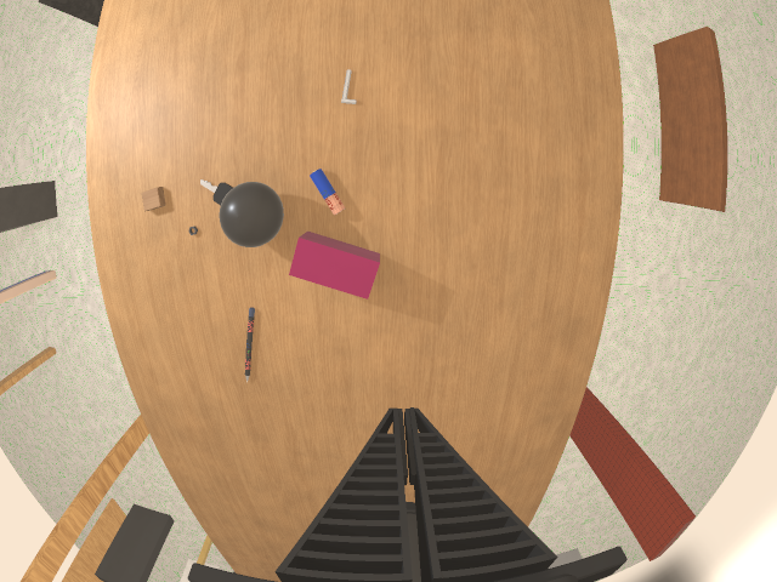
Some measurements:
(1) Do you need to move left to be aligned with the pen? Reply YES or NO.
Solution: YES
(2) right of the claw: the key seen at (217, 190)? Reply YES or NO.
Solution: NO
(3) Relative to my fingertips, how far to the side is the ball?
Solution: Left: 126 millimeters
